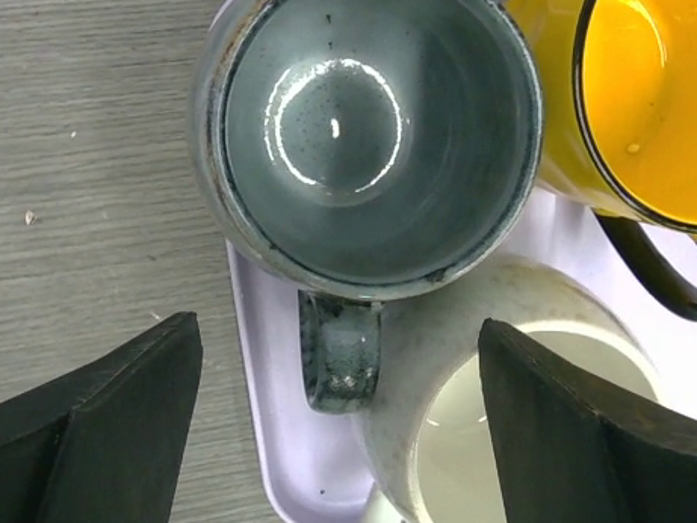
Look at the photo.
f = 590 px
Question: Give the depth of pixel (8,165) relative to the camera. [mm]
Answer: Estimated at 206 mm.

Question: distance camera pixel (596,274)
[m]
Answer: Maybe 0.250 m.

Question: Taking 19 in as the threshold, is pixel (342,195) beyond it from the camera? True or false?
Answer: False

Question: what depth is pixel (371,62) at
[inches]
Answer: Pixel (371,62) sits about 7.9 in away.

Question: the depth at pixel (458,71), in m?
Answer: I'd estimate 0.165 m.

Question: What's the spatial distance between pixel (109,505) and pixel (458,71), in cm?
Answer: They're about 13.5 cm apart.

